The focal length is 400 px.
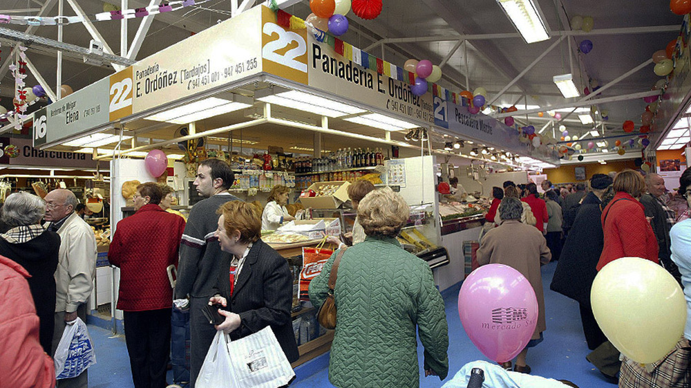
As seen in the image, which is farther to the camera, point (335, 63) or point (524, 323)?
point (335, 63)

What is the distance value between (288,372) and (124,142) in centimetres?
680

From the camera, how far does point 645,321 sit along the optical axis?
168 cm

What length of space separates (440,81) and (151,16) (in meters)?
8.30

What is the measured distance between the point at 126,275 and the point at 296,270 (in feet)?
4.97

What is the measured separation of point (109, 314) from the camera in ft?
19.1

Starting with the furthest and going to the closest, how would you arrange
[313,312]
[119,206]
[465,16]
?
[465,16] > [119,206] > [313,312]

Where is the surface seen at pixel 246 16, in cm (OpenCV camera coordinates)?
(-87, -155, 350)

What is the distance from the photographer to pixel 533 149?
1361cm

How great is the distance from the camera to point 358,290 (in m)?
1.88

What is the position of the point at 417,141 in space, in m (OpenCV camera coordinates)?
(1.20, -0.88, 6.67)

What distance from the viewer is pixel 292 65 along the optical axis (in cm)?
369

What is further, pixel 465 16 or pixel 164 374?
pixel 465 16

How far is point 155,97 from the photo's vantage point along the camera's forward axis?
4.48m

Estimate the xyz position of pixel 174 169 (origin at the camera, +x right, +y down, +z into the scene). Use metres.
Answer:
(-2.50, -0.35, 5.84)

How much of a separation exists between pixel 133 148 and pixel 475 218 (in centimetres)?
614

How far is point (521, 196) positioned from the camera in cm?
836

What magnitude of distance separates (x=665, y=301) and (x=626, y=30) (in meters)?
6.41

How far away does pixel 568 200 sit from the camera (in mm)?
7742

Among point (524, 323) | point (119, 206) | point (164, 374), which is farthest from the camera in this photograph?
point (119, 206)

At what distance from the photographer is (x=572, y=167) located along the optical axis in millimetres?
26297

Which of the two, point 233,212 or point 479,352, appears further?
point 479,352

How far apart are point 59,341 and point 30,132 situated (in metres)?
9.92
